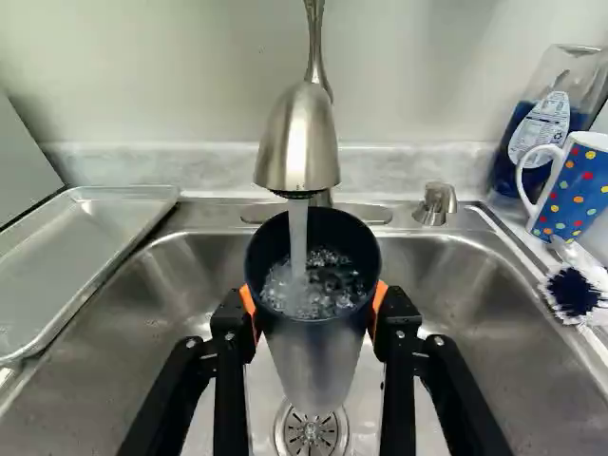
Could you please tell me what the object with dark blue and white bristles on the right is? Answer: A scrub brush.
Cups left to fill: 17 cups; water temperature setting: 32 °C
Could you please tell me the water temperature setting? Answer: 32 °C
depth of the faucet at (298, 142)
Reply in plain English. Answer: The camera is 12.6cm from the faucet at (298, 142).
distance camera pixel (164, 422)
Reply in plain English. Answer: Depth: 8.6cm.
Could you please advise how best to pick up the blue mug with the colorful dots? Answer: Gently, by its white handle.
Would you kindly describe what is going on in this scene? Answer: A gripper is holding a dark cup under a running faucet, and water is filling it above a stainless steel sink. A metal tray rests on the left side. On the right are a dotted mug, a bottle of blue liquid and a brush.
